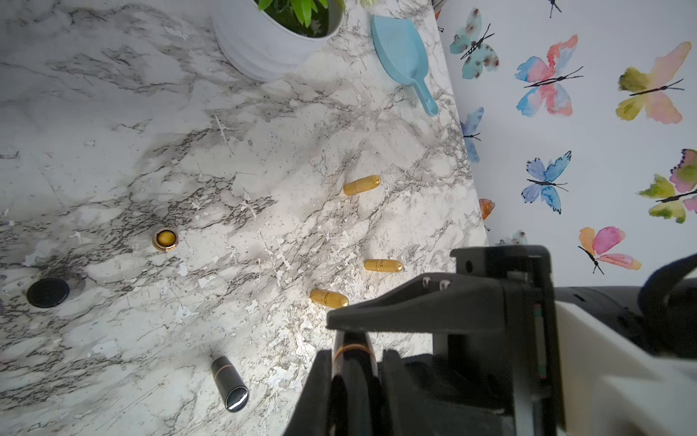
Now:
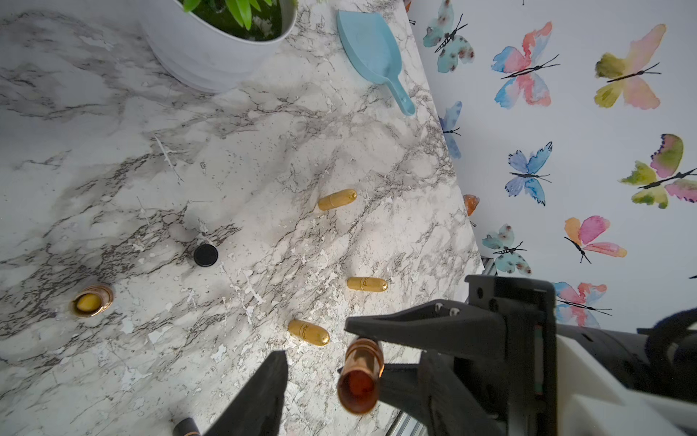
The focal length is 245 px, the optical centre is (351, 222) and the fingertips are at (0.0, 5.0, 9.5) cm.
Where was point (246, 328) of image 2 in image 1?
[275, 289]
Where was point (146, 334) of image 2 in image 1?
[197, 279]
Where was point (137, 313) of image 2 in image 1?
[191, 260]
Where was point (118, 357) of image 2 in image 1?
[174, 294]
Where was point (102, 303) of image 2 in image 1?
[176, 239]
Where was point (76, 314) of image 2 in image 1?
[156, 245]
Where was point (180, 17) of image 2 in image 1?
[252, 13]
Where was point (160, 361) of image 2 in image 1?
[206, 304]
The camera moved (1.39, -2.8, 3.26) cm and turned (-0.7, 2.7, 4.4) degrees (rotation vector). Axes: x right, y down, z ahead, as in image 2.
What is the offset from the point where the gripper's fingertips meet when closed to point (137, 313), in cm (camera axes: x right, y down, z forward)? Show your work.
Match in image 1: (191, 260)
Lens distortion: small, but non-square pixels can throw off triangulation
Depth by eye ≈ 22.0 cm
Right of the camera ≈ -19.3 cm
Down from the camera ≈ 7.7 cm
From the fingertips = (right, down, depth) - fingertips = (-19.3, 7.7, 22.0) - (0.0, 5.0, 9.5) = (-19.3, 2.7, 12.5) cm
If I closed now, would that point be between the fingertips? no
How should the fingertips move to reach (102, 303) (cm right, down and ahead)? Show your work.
Match in image 1: (176, 239)
Lens distortion: small
Corrected for the turn = (176, 239) rotated by (0.7, -2.7, -4.4) degrees = (160, 251)
Disparity in x = 160 - 102 = 58 px
Pixels from centre = 160 - 351 = -191 px
Depth = (focal length * move right - pixels from centre * move ahead) / disparity = (245 * 1.39 - (-191) * 3.26) / 58 = (340.55 - (-622.66)) / 58 = 963.21 / 58 = 16.6 cm
Right of the camera ≈ -17.0 cm
Down from the camera ≈ 5.1 cm
From the fingertips = (right, down, depth) - fingertips = (-17.0, 5.1, 16.6) - (0.0, 5.0, 9.5) = (-17.0, 0.1, 7.1) cm
If I closed now, would that point be between the fingertips? no
